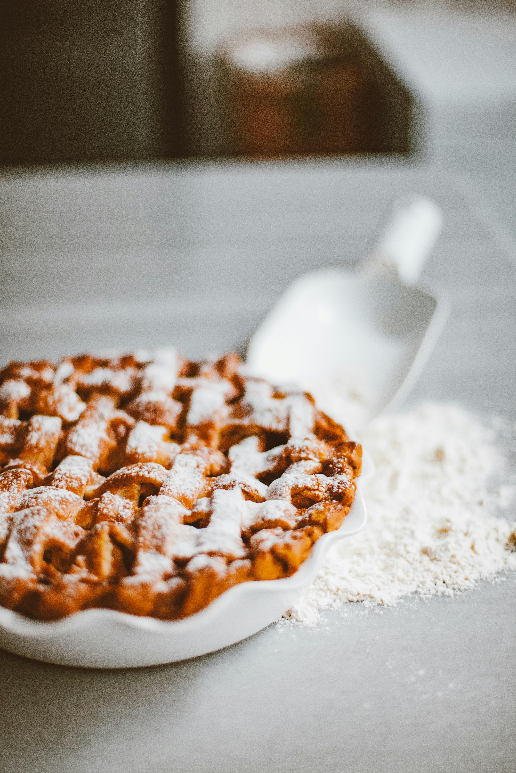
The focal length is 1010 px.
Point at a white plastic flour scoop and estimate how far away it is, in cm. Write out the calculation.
Position in the image: (360, 321)
Edge pixels: (302, 386), (442, 215)
Apparent size = √((442 - 302)² + (386 - 215)²) = 221 px
Actual size ≈ 15.1 cm
Depth = focal length × actual size / apparent size = 1010 × 15.1 / 221 = 69.0 cm
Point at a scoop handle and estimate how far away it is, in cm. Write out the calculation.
Position in the image: (404, 240)
Edge pixels: (378, 276), (431, 199)
Apparent size = √((431 - 378)² + (276 - 199)²) = 93 px
Actual size ≈ 7.0 cm
Depth = focal length × actual size / apparent size = 1010 × 7.0 / 93 = 76.0 cm
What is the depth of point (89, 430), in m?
0.512
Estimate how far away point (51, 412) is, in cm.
52.5
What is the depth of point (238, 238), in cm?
82.8
